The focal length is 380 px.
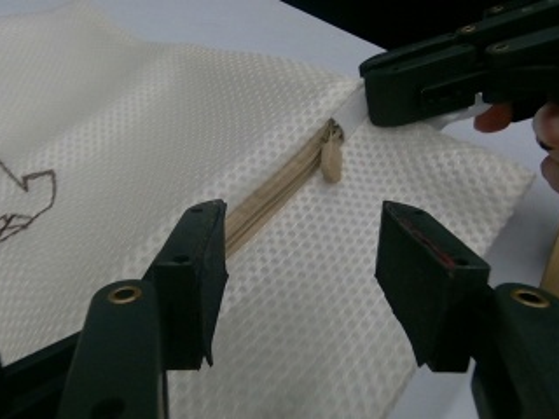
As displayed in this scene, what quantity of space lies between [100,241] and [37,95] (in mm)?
137

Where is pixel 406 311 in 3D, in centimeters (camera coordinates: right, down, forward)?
(2.8, 2.3, 8.5)

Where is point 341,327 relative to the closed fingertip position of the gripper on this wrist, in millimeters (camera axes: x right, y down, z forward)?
(16, 34, 21)

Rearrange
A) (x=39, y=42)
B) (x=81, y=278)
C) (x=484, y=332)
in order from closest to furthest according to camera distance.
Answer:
(x=484, y=332) → (x=81, y=278) → (x=39, y=42)

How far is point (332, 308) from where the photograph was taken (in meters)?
0.138

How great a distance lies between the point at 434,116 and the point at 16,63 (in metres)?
0.281

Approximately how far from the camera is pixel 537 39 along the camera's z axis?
0.139 m

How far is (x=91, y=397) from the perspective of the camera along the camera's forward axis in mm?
48

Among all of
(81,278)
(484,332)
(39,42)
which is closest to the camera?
(484,332)

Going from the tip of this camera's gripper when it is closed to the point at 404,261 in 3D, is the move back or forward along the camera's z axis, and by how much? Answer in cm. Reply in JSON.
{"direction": "back", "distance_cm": 2.9}

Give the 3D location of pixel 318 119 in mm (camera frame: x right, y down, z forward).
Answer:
(16, -36, 153)

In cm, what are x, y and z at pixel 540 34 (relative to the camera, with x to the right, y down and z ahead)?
(9.6, -6.5, 14.2)

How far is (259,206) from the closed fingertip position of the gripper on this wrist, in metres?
0.037

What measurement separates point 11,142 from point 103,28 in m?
0.161

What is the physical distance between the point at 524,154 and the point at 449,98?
211mm

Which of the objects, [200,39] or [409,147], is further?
[200,39]

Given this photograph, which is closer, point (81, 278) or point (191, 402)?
point (191, 402)

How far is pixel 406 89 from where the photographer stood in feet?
0.495

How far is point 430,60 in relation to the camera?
146mm

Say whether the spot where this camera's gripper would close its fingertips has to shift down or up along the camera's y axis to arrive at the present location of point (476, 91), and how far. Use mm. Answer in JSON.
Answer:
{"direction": "up", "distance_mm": 53}

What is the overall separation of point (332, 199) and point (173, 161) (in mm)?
106

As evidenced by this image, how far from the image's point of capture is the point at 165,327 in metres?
0.075

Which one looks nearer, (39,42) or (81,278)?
(81,278)

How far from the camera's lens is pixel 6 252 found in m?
0.175

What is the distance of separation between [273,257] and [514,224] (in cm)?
19.1

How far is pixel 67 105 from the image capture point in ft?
0.800

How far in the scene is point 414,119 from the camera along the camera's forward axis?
6.18 inches
